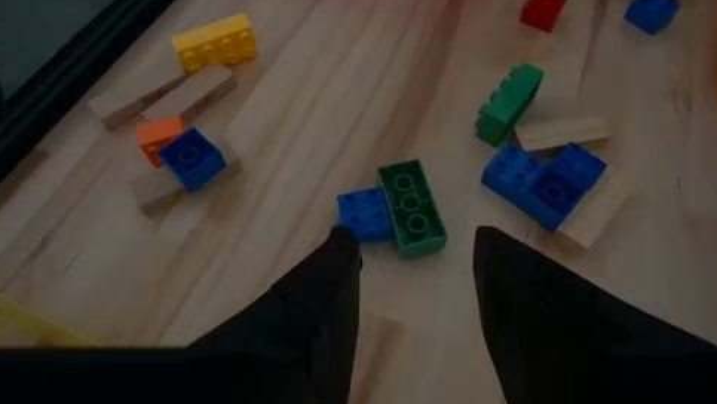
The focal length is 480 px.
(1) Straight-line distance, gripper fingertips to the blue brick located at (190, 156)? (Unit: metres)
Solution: 0.263 metres
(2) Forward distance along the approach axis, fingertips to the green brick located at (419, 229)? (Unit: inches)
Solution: 7.6 inches
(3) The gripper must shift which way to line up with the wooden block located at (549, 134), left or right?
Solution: Right
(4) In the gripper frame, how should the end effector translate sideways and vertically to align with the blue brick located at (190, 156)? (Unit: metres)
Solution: Left 0.140 metres, down 0.050 metres
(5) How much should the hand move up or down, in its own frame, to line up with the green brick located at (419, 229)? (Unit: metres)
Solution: Down 0.093 metres
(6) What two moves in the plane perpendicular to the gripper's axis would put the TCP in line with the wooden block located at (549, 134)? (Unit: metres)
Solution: Right 0.121 metres, down 0.045 metres
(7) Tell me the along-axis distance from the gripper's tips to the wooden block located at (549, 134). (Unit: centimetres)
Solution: 25.7 centimetres
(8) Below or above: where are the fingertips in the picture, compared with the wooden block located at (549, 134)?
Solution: Below
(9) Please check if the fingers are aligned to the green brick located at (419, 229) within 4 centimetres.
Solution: No
